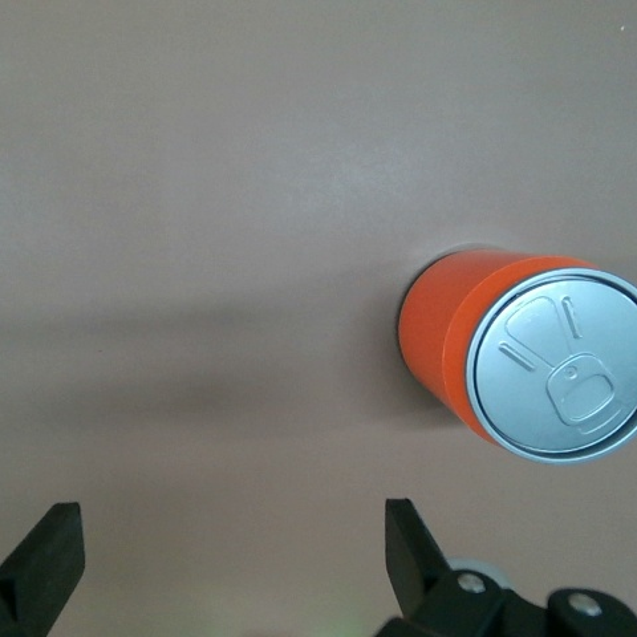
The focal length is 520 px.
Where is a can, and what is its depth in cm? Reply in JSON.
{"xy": [540, 348], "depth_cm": 41.5}
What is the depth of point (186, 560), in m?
0.68
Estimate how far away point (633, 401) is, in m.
0.42
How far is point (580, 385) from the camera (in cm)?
41.8
